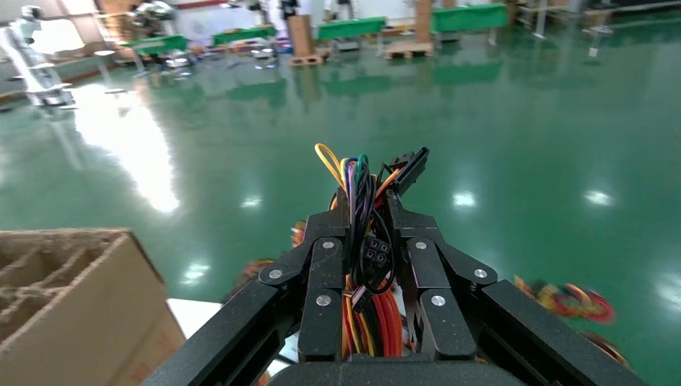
**Question:** Camera-to-point (125, 289) range? Tell me briefly.
**Answer:** Roughly 49.4 centimetres from the viewpoint.

**Question:** Camera-to-point (63, 260) range? Tell me briefly.
**Answer:** Roughly 53.1 centimetres from the viewpoint.

**Question:** Camera-to-point (64, 369) range? Tell me briefly.
**Answer:** Roughly 40.4 centimetres from the viewpoint.

**Question:** Camera-to-point (581, 311) range? Tell me briefly.
**Answer:** Roughly 44.2 centimetres from the viewpoint.

**Question:** Camera-to-point (584, 299) range? Tell me briefly.
**Answer:** Roughly 44.5 centimetres from the viewpoint.

**Question:** Camera-to-point (69, 309) range? Tell me briefly.
**Answer:** Roughly 40.9 centimetres from the viewpoint.

